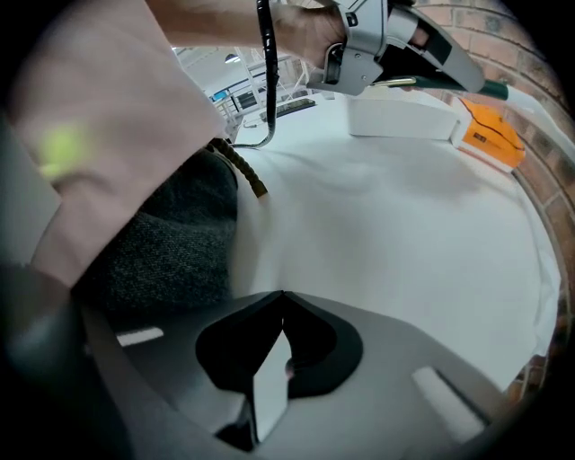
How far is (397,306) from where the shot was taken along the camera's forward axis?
7.4cm

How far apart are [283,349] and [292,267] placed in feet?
0.246

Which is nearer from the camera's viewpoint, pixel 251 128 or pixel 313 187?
pixel 313 187

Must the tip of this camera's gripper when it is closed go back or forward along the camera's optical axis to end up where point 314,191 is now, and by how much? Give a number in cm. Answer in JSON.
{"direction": "forward", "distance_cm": 3.5}

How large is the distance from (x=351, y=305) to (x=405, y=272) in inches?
1.94

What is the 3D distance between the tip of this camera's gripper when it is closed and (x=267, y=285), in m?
0.011

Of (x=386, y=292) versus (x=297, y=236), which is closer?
(x=386, y=292)

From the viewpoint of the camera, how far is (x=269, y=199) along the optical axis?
15.4 cm

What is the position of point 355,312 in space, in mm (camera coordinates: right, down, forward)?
(56, 72, 96)

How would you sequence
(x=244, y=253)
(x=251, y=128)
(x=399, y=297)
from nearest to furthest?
(x=399, y=297), (x=244, y=253), (x=251, y=128)

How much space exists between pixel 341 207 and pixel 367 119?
0.484 feet

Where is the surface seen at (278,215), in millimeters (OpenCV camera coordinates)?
(-10, -12, 139)

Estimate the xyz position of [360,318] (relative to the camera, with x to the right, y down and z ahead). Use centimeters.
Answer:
(6.0, 7.6, 9.2)

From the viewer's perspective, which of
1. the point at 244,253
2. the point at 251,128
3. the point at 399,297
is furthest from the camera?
the point at 251,128

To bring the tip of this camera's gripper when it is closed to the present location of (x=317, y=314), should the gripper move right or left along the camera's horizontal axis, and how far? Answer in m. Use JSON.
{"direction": "right", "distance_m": 0.025}

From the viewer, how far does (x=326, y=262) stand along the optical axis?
10.4cm

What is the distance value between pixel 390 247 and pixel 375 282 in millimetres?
32

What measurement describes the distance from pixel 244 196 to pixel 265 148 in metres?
0.109

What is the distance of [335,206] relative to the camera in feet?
0.416

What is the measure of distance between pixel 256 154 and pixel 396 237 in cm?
23.0

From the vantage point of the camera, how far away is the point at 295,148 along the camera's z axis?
7.57 inches

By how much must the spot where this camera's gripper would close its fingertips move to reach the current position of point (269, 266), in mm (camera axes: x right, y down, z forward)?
(-10, -18, 9)

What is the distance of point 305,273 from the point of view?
105 mm

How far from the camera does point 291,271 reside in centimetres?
10.9

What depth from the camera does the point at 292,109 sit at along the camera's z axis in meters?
0.281

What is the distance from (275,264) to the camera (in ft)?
0.378

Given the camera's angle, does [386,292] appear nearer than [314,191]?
Yes
